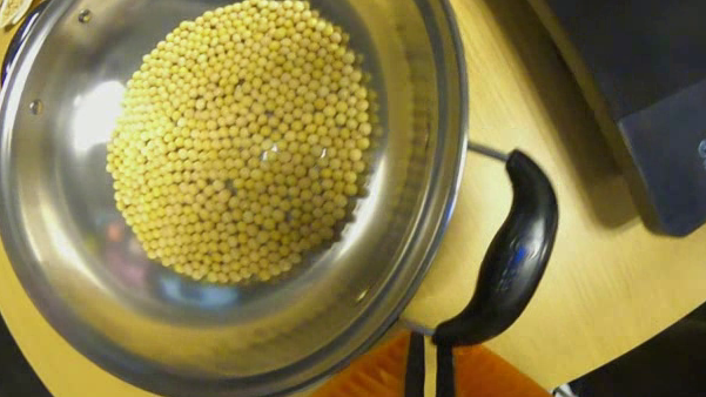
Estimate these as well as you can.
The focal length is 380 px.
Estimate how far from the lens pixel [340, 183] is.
approx. 178mm
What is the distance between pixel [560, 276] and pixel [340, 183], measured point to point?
approx. 125mm
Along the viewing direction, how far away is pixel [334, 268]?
approx. 173mm
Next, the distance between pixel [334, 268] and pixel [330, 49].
approx. 121mm
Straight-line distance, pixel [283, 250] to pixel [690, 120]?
approx. 208mm
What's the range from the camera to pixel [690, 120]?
approx. 115mm
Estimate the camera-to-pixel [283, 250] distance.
approx. 185mm
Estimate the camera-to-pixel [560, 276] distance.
approx. 169mm
